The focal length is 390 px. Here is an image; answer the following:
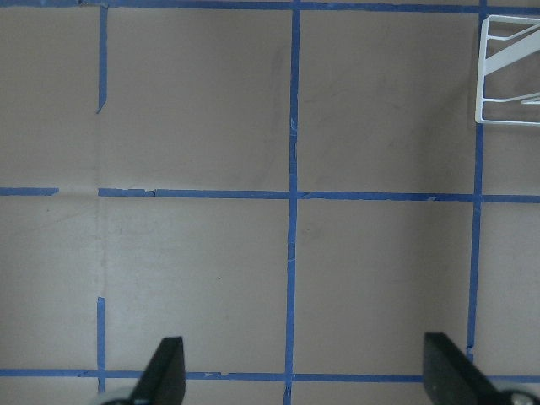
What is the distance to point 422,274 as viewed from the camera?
0.510 meters

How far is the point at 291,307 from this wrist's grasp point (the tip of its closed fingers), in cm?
36.1

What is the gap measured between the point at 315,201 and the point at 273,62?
0.604 feet

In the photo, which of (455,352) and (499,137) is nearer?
(455,352)

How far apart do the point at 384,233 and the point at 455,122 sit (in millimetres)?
167

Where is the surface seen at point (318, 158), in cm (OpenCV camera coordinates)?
(6.0, -5.7, 50.2)

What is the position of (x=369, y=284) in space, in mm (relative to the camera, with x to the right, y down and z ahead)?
(127, 107, 511)

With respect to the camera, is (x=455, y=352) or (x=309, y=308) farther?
(x=309, y=308)

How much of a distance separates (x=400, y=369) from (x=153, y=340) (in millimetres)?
327

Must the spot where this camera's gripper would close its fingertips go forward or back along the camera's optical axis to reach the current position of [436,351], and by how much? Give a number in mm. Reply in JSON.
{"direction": "back", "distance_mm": 27}

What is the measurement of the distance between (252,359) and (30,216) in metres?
0.343

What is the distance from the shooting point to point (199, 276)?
0.510 m

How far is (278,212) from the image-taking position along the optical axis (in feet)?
1.658

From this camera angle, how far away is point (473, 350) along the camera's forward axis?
20.30 inches

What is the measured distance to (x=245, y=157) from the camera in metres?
0.502

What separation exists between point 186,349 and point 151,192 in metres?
0.210

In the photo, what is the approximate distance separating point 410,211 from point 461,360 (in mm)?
404

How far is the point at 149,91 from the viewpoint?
49.8cm

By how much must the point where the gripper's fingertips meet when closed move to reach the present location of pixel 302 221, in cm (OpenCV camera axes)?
(2.8, -3.3, 34.6)

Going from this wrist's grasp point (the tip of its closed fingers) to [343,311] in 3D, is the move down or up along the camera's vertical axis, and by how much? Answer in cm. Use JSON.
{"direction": "down", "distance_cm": 8.5}

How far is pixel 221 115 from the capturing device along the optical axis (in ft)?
1.638

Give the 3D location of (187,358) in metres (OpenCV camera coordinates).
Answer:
(-0.110, 0.204, 0.515)

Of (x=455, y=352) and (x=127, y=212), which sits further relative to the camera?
(x=127, y=212)

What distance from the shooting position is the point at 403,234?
50.7cm

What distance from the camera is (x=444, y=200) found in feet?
1.657
